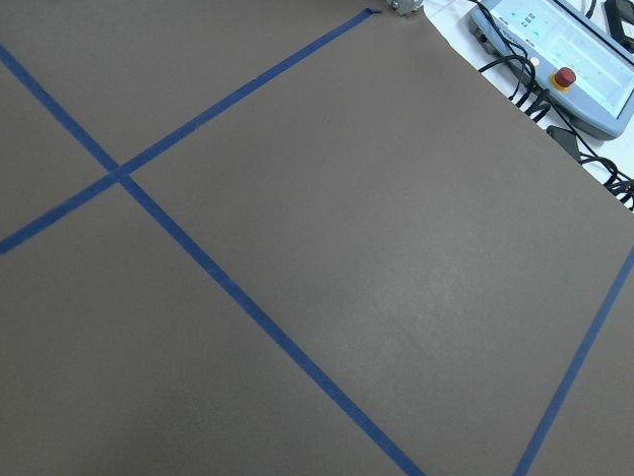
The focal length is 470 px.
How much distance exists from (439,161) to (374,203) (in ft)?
0.320

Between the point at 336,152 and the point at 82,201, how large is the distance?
8.78 inches

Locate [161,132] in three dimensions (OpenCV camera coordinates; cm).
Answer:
(-13.2, -8.9, 39.7)

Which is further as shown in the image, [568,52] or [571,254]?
[568,52]

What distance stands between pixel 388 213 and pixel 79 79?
291mm

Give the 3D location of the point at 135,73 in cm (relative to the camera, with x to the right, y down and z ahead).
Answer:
(-16.0, -14.5, 41.3)

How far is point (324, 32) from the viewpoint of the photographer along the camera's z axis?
0.504 m

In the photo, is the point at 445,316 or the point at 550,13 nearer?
the point at 445,316

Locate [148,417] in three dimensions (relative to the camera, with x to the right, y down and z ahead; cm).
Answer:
(-11.1, 11.9, 31.1)

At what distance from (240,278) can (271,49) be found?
245 mm

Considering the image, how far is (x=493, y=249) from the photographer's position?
457 mm

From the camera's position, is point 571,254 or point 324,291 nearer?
point 324,291

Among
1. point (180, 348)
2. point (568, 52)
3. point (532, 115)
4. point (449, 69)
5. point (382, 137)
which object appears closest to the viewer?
point (180, 348)

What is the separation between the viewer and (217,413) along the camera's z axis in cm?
32.5

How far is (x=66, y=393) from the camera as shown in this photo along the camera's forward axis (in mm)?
303

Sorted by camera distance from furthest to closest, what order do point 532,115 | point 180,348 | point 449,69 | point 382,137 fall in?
point 532,115
point 449,69
point 382,137
point 180,348

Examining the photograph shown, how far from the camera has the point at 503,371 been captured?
0.407 metres

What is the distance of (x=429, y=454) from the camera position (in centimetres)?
35.9

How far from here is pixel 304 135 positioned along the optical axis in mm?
442

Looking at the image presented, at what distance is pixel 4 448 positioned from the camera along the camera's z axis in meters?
0.282

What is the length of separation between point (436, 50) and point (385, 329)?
1.127ft

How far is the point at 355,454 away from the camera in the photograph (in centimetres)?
34.3

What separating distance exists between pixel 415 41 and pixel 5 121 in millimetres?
421
